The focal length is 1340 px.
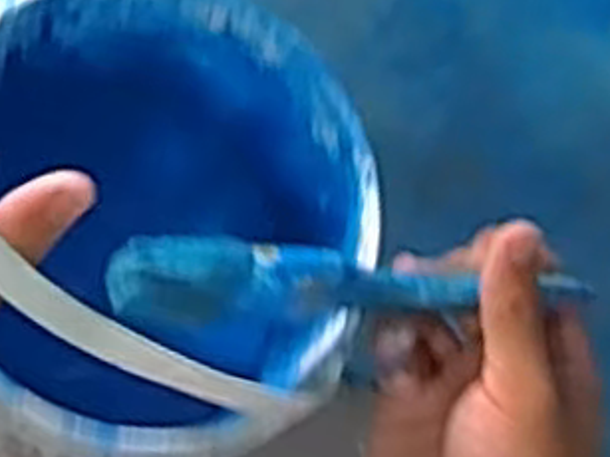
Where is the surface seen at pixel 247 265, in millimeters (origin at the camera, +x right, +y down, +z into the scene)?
(-20, 12, 455)

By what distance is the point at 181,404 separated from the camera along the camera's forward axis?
46.4 cm

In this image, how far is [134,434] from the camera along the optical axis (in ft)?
1.51

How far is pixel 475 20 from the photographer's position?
83.4cm

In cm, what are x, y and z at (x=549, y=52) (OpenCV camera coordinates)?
(14.6, -10.7, 82.9)

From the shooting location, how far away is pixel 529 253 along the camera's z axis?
488 millimetres

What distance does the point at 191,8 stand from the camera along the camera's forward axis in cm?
53.1

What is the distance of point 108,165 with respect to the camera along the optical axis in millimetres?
611

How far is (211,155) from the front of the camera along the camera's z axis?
0.60 m

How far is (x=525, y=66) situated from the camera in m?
0.86

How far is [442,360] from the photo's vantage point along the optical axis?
0.53 metres

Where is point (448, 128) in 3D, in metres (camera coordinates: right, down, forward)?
(0.099, -0.071, 0.959)

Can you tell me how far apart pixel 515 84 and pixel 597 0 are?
0.399 feet

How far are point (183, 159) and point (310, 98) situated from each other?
0.09m
